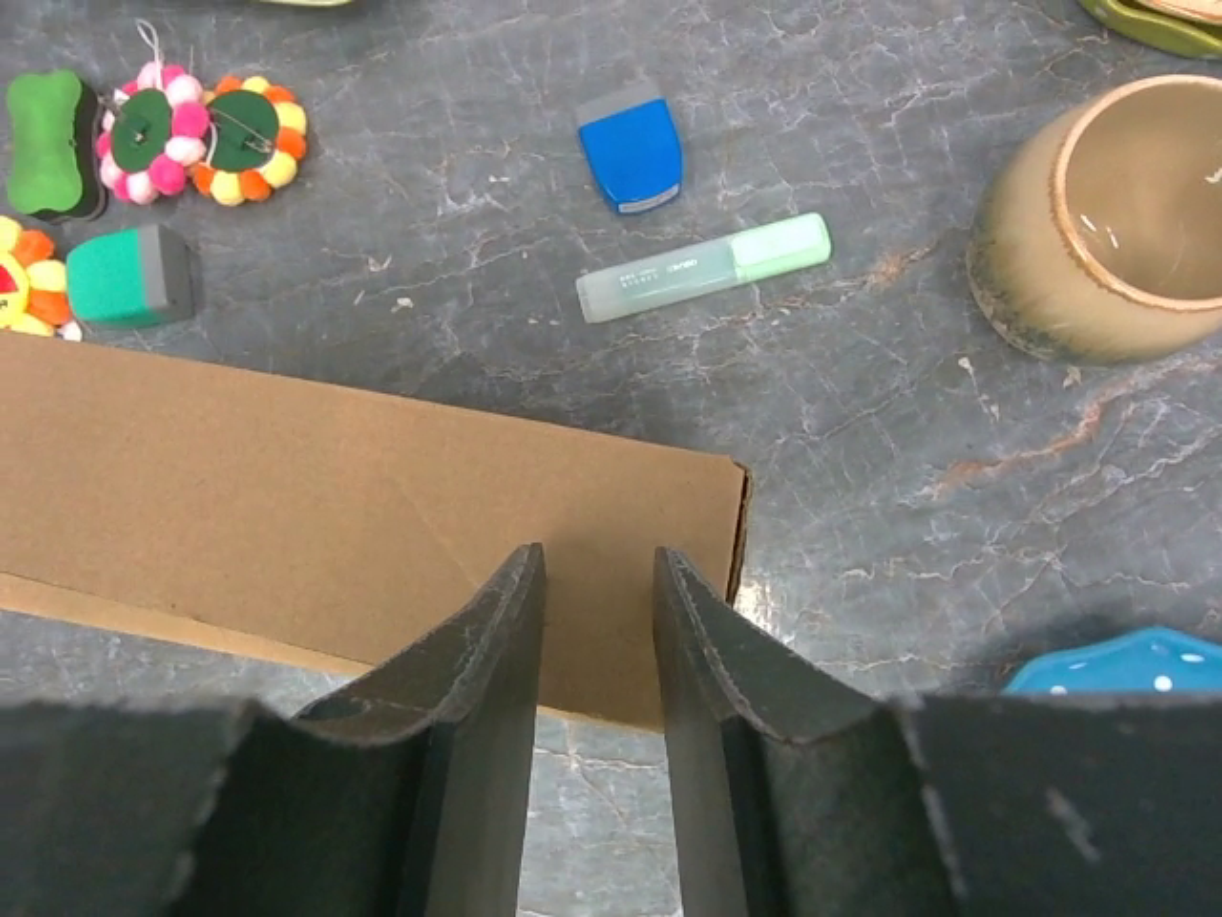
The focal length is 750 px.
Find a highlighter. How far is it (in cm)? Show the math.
Position in the image: (749, 256)
Edges: (581, 301), (828, 234)
Apparent size = sqrt((828 - 581)^2 + (301 - 234)^2) = 256 px
Physical size: about 11.5 cm
Depth = focal length * physical size / apparent size = 750 * 11.5 / 256 = 33.7 cm
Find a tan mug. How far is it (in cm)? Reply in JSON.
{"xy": [1100, 209], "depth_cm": 32.3}
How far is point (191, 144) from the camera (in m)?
0.355
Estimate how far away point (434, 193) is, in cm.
36.8
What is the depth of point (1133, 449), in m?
0.332
